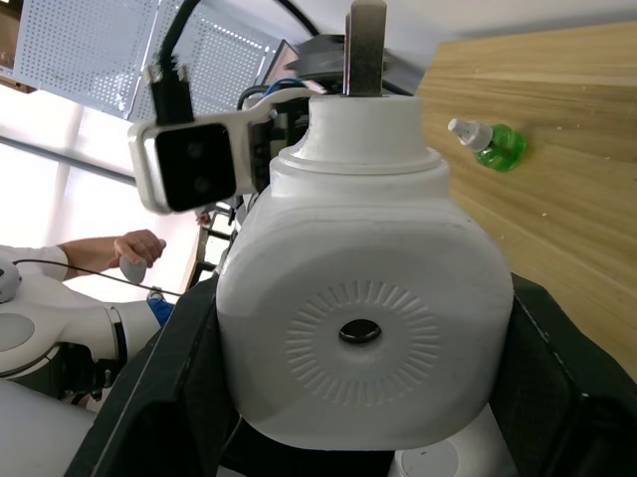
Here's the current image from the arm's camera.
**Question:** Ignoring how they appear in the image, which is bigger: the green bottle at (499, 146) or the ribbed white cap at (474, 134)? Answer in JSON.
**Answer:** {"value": "green bottle"}

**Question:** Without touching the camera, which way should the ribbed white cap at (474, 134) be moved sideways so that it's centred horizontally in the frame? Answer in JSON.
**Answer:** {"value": "left"}

